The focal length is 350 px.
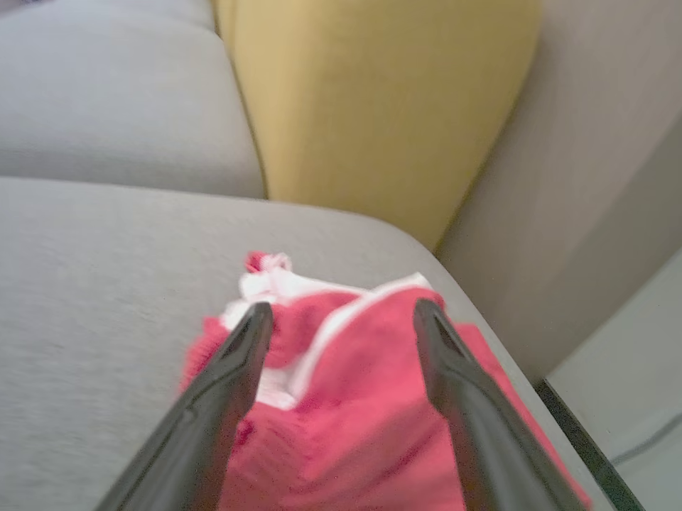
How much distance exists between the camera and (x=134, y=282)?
0.754 ft

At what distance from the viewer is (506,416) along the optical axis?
0.066 m

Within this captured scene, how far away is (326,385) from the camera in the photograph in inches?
5.28

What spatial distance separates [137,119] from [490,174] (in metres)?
0.522

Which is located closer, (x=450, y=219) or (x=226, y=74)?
(x=450, y=219)

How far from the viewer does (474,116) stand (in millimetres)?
487

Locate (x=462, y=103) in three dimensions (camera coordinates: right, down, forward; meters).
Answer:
(0.157, -0.196, 0.470)

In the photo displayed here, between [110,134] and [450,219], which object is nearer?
[110,134]

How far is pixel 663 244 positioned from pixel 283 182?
0.511 meters

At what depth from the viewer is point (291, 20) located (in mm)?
477

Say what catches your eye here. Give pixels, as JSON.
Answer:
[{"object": "bunched red garment", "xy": [374, 411]}]

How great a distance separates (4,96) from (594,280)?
80.9 centimetres

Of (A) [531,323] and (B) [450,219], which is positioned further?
(B) [450,219]

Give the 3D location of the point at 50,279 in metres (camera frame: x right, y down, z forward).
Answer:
(-0.179, 0.015, 0.210)

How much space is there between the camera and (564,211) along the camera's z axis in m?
0.465

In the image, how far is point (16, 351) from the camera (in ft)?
0.557

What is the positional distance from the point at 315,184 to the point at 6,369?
39.6 centimetres

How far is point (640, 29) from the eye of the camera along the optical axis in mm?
383
